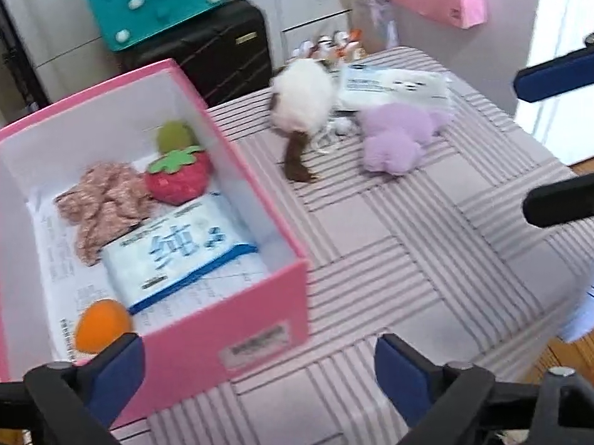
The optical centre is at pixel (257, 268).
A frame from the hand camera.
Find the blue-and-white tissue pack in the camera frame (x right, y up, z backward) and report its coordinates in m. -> -0.065, -0.011, -0.407
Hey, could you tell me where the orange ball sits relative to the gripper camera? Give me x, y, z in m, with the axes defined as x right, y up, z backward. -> -0.117, -0.067, -0.343
